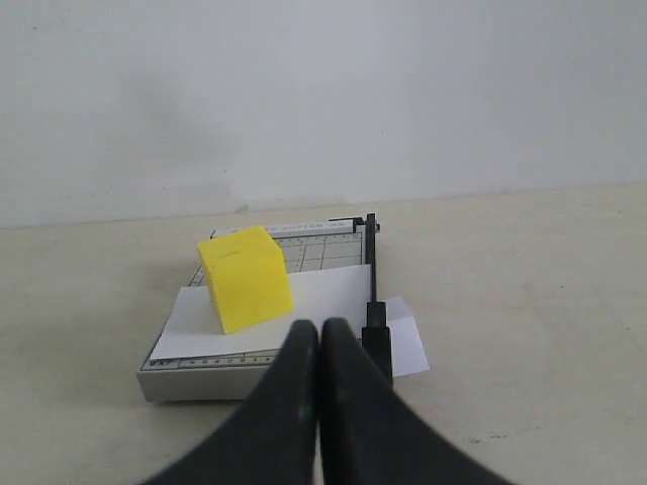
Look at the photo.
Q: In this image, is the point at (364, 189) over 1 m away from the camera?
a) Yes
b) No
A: b
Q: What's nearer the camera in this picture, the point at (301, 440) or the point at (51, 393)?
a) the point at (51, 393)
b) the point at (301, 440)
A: b
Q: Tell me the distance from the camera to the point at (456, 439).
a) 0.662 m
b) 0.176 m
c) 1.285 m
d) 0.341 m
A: d
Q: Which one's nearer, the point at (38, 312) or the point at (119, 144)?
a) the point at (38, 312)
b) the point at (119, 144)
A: a
